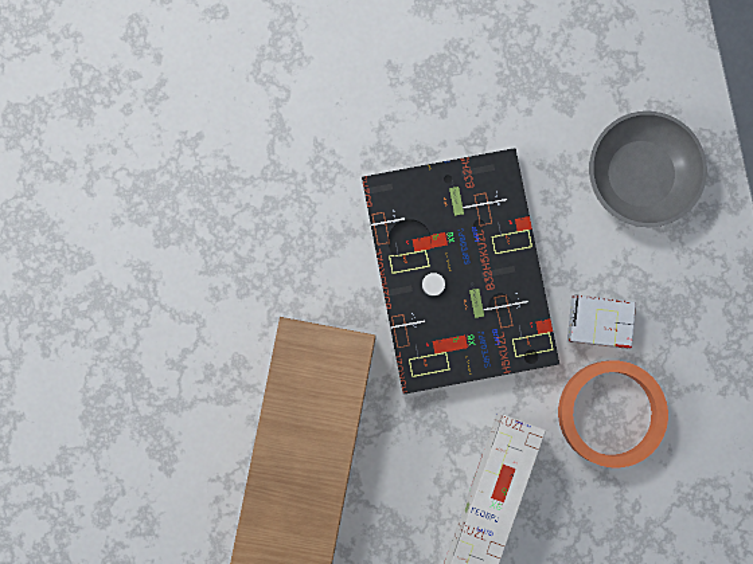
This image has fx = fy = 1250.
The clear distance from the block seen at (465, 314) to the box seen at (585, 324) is 14 mm.
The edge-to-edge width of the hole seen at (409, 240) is 40 mm.
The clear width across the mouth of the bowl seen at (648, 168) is 101 mm.
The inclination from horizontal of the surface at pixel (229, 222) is 0°.
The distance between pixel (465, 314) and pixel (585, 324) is 109 mm.
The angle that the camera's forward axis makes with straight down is 4°.
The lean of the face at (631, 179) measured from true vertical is 90°.
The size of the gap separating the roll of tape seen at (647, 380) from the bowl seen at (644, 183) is 124 mm.
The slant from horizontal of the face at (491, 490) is 0°.
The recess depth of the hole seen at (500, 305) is 5 mm.
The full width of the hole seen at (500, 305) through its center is 22 mm.
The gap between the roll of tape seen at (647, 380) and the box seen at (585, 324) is 13 mm.
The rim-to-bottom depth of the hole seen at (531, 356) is 12 mm.
